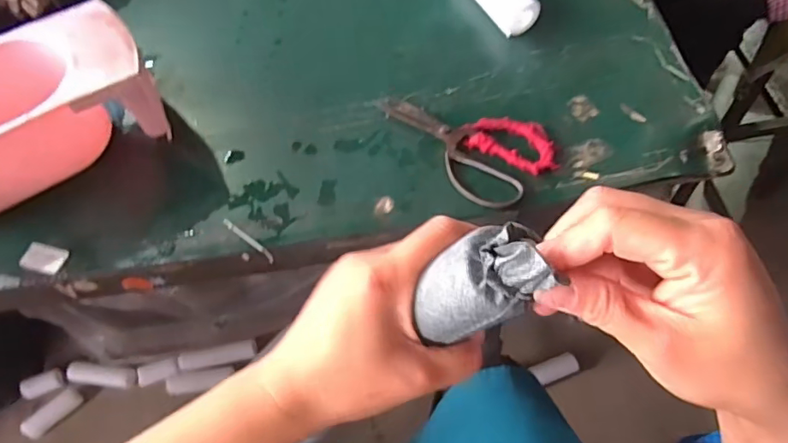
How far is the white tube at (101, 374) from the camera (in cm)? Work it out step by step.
Endpoints: (65, 372), (136, 379)
Real span ≈ 16.3 cm
Apparent span = √((136 − 65)² + (379 − 372)²) = 71 px
Focal length ≈ 530 px
Distance = focal length × real span / apparent span = 530 × 16.3 / 71 = 121.7 cm
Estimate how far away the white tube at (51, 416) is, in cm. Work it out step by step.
Endpoints: (22, 436), (80, 390)
Real span ≈ 16.8 cm
Apparent span = √((80 − 22)² + (436 − 390)²) = 74 px
Distance = focal length × real span / apparent span = 530 × 16.8 / 74 = 120.3 cm
